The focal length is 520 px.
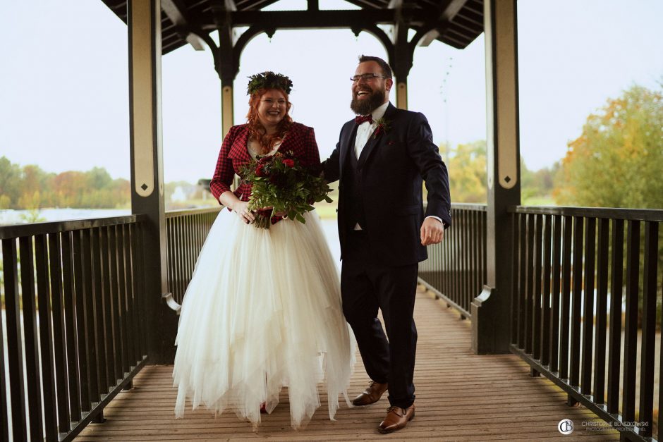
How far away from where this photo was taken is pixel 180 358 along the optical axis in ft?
8.52

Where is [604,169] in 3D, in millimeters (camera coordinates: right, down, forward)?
(8454, -1597, 16094)

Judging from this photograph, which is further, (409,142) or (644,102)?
(644,102)

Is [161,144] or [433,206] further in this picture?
[161,144]

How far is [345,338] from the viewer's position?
8.73ft

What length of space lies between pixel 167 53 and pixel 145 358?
18.8 feet

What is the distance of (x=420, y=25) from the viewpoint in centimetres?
694

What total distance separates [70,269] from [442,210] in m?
1.67

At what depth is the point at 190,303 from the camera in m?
2.65

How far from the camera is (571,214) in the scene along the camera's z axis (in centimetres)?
265

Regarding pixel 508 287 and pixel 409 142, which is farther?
pixel 508 287

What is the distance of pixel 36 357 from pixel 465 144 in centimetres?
3012

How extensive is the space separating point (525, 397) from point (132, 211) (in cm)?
274

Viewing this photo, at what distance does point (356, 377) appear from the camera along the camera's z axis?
11.0ft

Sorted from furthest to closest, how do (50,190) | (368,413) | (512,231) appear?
(50,190)
(512,231)
(368,413)

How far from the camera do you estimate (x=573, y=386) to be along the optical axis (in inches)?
105

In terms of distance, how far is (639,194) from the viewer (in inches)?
602

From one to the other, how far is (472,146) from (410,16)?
2464 centimetres

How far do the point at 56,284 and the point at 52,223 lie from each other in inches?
10.7

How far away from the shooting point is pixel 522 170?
23531 mm

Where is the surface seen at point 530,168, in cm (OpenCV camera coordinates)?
(893, -238, 2334)

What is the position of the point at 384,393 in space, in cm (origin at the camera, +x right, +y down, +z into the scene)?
(31, 101, 302)

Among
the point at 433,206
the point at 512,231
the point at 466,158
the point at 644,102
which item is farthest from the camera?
the point at 466,158
